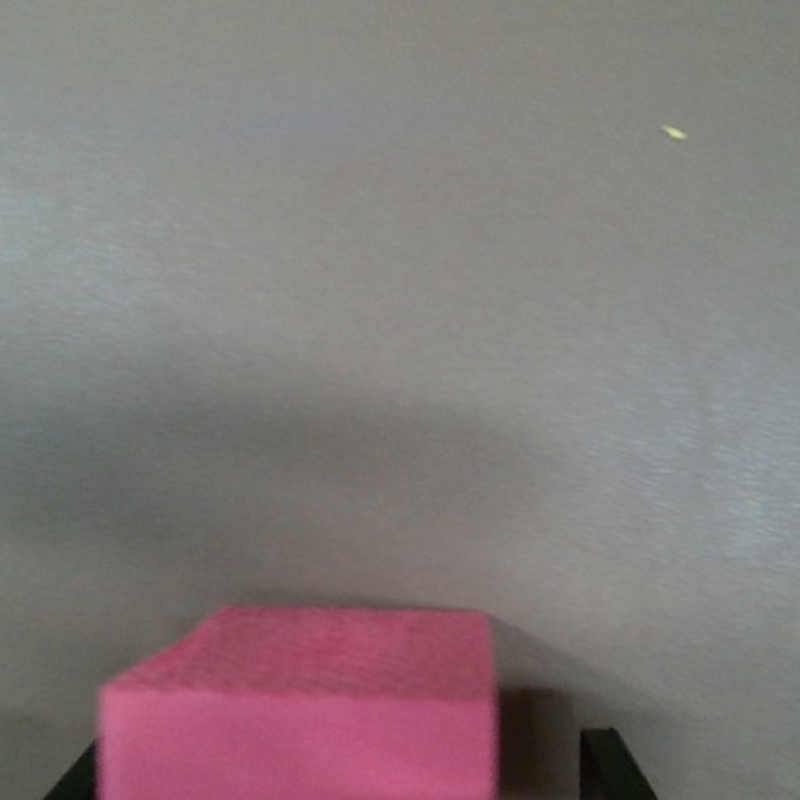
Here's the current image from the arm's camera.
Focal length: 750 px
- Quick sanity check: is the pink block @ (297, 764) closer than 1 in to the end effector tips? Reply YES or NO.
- NO
